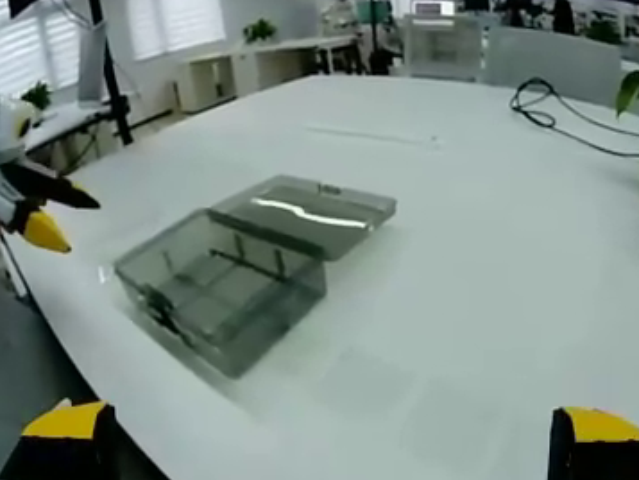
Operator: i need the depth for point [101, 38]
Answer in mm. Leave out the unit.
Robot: 790
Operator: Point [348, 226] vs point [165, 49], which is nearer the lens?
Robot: point [348, 226]
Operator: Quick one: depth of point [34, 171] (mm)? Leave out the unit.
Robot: 337
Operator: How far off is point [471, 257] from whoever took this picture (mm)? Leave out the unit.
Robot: 340
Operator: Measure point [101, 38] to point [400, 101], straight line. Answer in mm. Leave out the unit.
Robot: 822
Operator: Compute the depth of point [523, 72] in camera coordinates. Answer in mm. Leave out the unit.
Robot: 996
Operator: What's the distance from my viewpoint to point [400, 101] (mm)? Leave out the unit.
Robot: 893
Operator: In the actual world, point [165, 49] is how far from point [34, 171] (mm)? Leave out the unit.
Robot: 5223
